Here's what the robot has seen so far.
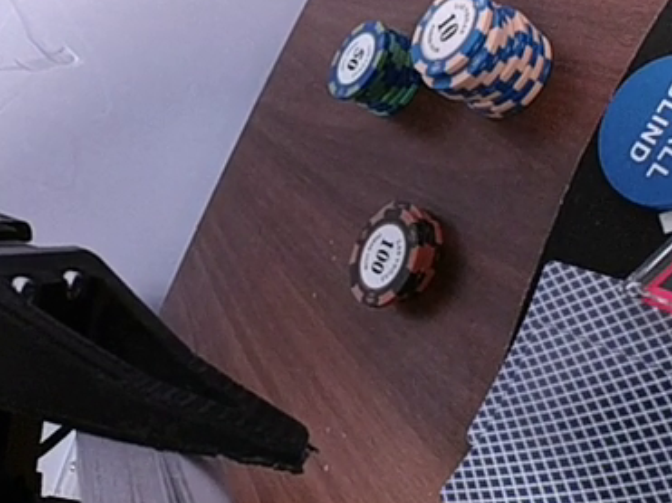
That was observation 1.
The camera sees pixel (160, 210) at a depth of 50 cm.
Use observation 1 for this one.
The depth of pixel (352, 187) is 29 cm.
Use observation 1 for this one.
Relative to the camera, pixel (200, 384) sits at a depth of 13 cm.
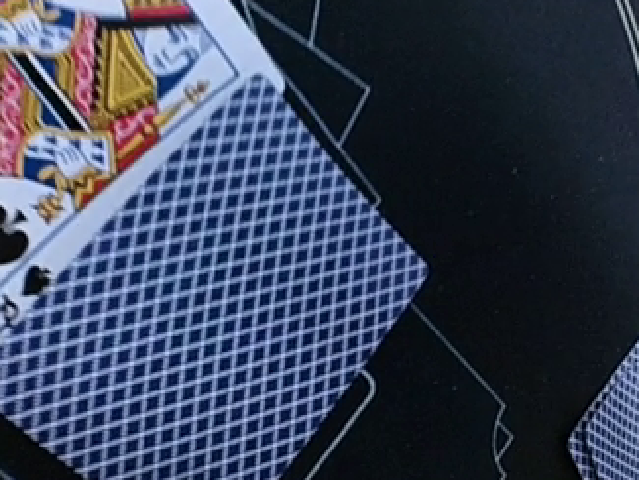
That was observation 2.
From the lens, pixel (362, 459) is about 15 cm away.
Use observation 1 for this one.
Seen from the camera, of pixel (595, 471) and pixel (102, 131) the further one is pixel (102, 131).
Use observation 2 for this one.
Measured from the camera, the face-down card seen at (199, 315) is 13 cm away.
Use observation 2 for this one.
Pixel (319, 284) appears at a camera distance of 14 cm.
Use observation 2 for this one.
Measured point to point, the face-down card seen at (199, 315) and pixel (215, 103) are 4 cm apart.
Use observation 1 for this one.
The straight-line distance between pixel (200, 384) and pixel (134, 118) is 38 cm.
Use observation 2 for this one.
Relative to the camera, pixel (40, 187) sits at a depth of 12 cm.
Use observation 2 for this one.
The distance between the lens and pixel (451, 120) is 16 cm.
